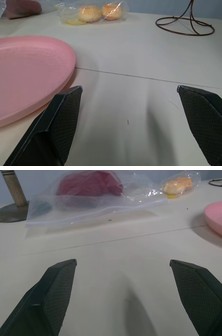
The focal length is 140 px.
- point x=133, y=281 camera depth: 6.5 inches.
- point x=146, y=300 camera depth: 5.5 inches.
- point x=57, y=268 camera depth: 2.9 inches.
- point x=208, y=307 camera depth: 2.4 inches.
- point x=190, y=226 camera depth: 10.7 inches.
